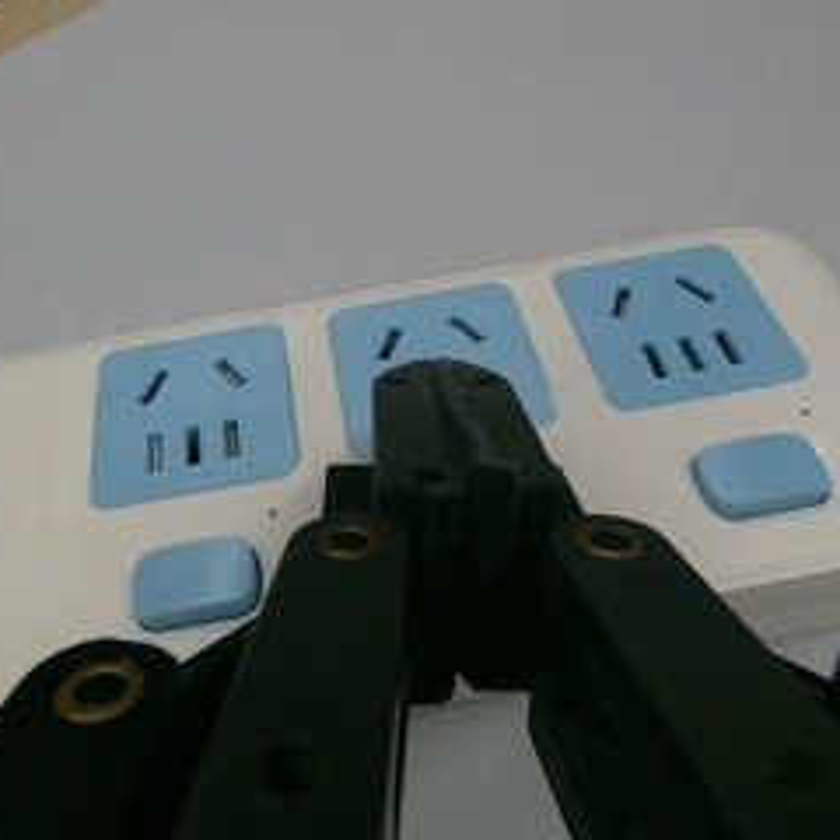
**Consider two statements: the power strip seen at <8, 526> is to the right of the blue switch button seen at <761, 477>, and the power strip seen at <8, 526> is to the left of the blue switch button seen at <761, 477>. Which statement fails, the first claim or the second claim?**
the first claim

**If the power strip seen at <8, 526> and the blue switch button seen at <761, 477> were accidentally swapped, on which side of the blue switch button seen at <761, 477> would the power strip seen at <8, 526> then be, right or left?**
right

